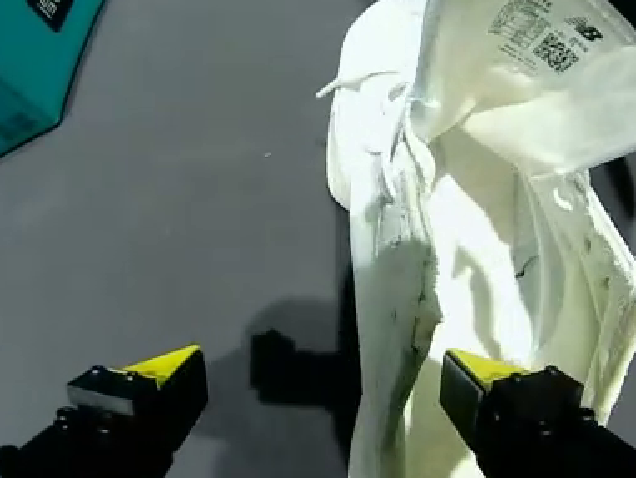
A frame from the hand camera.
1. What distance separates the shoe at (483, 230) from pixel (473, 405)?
about 10.3cm
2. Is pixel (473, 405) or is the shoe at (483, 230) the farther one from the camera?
the shoe at (483, 230)
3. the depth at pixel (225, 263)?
about 19.1cm
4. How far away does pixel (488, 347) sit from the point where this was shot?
about 14.8cm
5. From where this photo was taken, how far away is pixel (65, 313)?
about 20.0cm
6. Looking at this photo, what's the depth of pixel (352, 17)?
about 22.0cm
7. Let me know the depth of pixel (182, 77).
about 22.8cm
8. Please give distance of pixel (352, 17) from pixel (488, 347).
about 23.3cm
